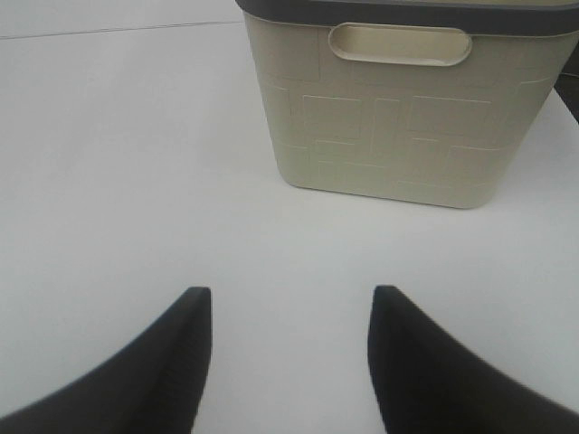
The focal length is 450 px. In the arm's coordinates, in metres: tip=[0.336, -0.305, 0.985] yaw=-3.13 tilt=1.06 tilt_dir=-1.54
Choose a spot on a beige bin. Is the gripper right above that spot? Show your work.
Beige bin: pixel (403, 108)
Going straight down, the gripper lands: below the image
Offset right in the image ≈ 0.089 m
Offset up in the image ≈ 0.227 m
Image right, in the arm's axes = (cos(yaw), sin(yaw)) = (cos(-3.13), sin(-3.13)) = (-1.000, -0.012)
Image up, in the arm's axes = (-sin(yaw), cos(yaw)) = (0.012, -1.000)
Move = offset right × image right + offset up × image up = 0.089 × (-1.000, -0.012) + 0.227 × (0.012, -1.000) = (-0.086, -0.228) m
Target = tip + move = (0.336, -0.305) + (-0.086, -0.228) = (0.250, -0.533) m
Length of the move = √((-0.086)² + (-0.228)²) = 0.244 m
Lined up (within 0.02 m)? 0.244 ≥ 0.02, so no
